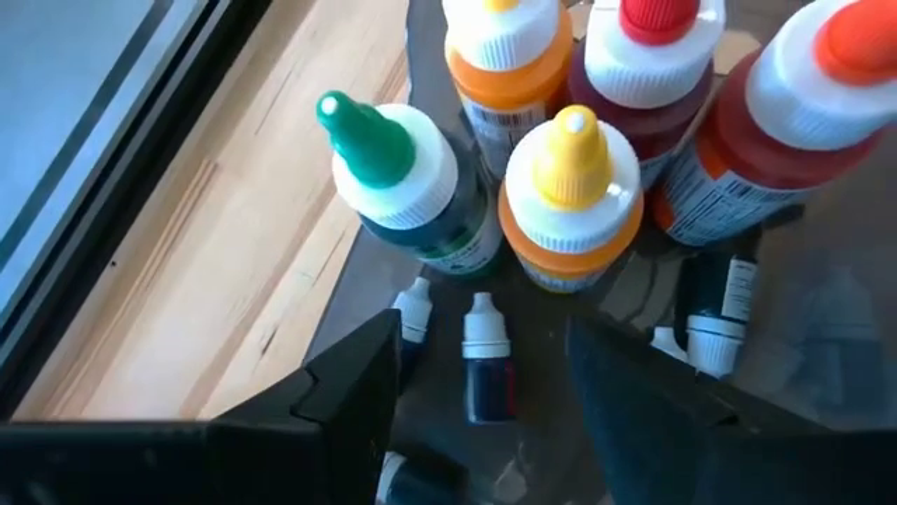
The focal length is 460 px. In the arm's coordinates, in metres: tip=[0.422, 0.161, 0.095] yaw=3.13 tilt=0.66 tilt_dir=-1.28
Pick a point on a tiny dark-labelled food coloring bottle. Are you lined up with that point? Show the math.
Tiny dark-labelled food coloring bottle: pixel (491, 408)
Going straight down, the gripper lands at: (521, 354)
Offset right in the picture ≈ -0.011 m
Offset up in the picture ≈ -0.020 m
Picture right, in the arm's axes = (cos(yaw), sin(yaw)) = (cos(3.13), sin(3.13)) = (-1.000, 0.012)
Picture up, in the arm's axes = (-sin(yaw), cos(yaw)) = (-0.012, -1.000)
Move = offset right · picture right + offset up · picture up = -0.011 · (-1.000, 0.012) + (-0.020) · (-0.012, -1.000) = (0.011, 0.020) m
Target = tip + move = (0.422, 0.161) + (0.011, 0.020) = (0.433, 0.181) m
Distance to move = √(0.011² + 0.020²) = 0.023 m
Lined up (within 0.02 m)? 0.023 ≥ 0.02, so no
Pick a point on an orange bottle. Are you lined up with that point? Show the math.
Orange bottle: pixel (509, 35)
Going straight down, the gripper lands at: (521, 354)
Offset right in the picture ≈ 0.008 m, ignoring height (the point only appears left of the landing spot because of the viewpoint)
Offset up in the picture ≈ 0.067 m
Picture right, in the arm's axes = (cos(yaw), sin(yaw)) = (cos(3.13), sin(3.13)) = (-1.000, 0.012)
Picture up, in the arm's axes = (-sin(yaw), cos(yaw)) = (-0.012, -1.000)
Move = offset right · picture right + offset up · picture up = 0.008 · (-1.000, 0.012) + 0.067 · (-0.012, -1.000) = (-0.009, -0.067) m
Target = tip + move = (0.422, 0.161) + (-0.009, -0.067) = (0.413, 0.094) m
Distance to move = √((-0.009)² + (-0.067)²) = 0.068 m
Lined up (within 0.02 m)? 0.068 ≥ 0.02, so no
